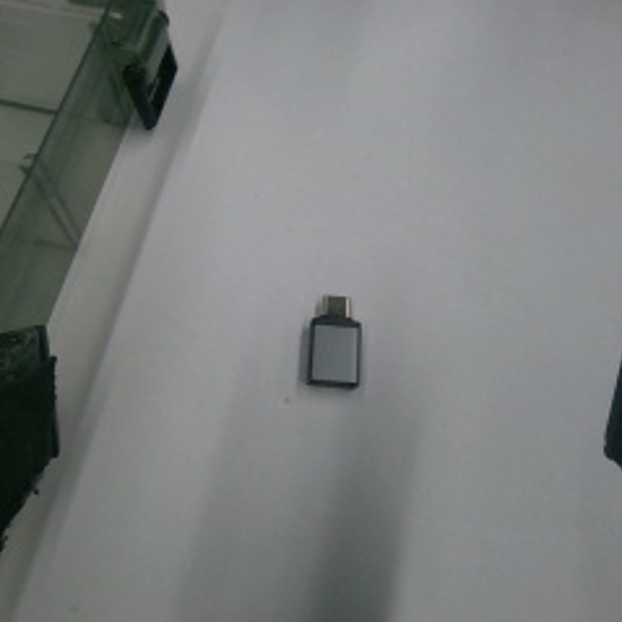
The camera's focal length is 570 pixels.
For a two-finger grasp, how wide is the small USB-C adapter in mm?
14 mm

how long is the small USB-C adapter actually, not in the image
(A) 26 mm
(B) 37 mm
A

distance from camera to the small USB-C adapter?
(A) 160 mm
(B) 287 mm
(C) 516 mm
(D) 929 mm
A

